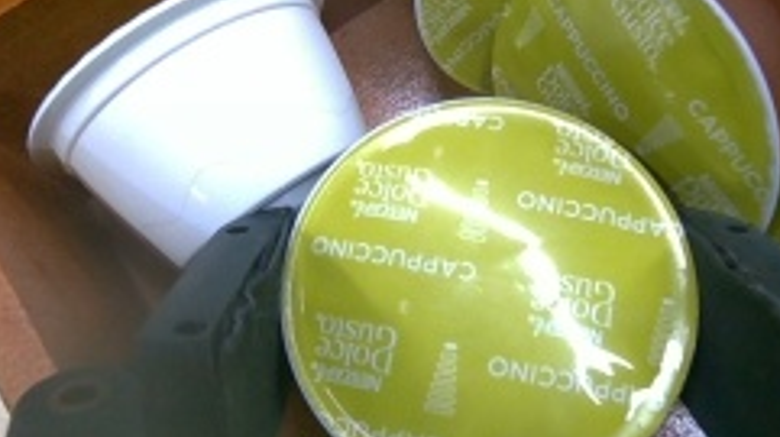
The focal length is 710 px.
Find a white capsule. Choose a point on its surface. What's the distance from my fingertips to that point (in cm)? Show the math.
Where the fingertips would meet: pixel (471, 257), depth ~ 11.2 cm
White capsule: pixel (192, 105), depth ~ 9.5 cm
Ahead = object depth - fingertip depth = 9.5 - 11.2 = -1.7 cm
Right of the fingertips ~ -3.9 cm
Down from the fingertips ~ -2.2 cm
Total distance = sqrt(ahead**2 + right**2 + down**2) = sqrt((-1.7)**2 + (-3.9)**2 + (-2.2)**2) = 4.8 cm
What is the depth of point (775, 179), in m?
0.10
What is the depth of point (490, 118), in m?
0.08
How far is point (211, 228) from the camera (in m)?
0.10
